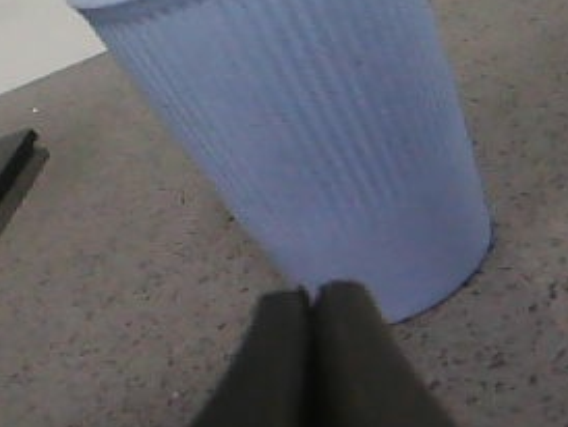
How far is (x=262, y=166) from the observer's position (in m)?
0.231

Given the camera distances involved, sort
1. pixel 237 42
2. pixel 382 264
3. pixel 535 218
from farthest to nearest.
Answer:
pixel 535 218 > pixel 382 264 > pixel 237 42

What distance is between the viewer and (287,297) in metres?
0.106

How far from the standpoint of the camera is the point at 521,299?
246 millimetres

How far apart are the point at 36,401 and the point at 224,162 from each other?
0.119 m

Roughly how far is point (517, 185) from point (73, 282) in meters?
0.163

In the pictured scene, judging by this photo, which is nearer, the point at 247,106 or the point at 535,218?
the point at 247,106

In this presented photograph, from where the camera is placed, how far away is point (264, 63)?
21.5 cm

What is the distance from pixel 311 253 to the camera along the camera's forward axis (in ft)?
0.814

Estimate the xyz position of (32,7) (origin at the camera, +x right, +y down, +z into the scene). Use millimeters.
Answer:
(-146, -119, 584)

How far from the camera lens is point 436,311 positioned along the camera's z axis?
0.257 meters

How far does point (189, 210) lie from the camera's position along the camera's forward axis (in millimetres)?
371

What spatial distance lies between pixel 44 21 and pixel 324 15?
41.1cm

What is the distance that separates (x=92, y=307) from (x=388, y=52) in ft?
0.529

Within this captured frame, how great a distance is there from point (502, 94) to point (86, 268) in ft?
0.522

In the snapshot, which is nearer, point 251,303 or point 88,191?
point 251,303

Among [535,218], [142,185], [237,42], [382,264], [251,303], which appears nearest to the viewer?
[237,42]

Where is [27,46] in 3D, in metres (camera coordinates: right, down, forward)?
(-0.151, -0.098, 0.598)

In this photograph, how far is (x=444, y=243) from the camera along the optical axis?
252 millimetres

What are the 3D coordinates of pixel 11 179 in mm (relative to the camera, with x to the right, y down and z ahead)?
(-126, -16, 477)

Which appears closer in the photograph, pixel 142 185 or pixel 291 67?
pixel 291 67

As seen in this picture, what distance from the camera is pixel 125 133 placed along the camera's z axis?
46.7 centimetres

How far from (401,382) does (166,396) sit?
202 millimetres
